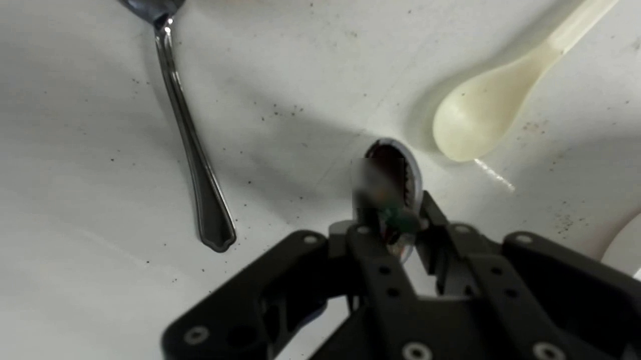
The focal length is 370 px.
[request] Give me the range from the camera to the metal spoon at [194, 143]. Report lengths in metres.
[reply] Around 0.195 metres
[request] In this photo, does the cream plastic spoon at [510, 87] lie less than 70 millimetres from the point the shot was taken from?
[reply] No
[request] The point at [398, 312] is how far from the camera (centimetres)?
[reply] Around 8.1 centimetres
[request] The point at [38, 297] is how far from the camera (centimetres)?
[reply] Around 24.7 centimetres
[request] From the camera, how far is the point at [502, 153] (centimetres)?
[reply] Around 19.0 centimetres
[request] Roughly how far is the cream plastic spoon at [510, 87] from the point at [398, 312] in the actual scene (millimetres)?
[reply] Around 139 millimetres
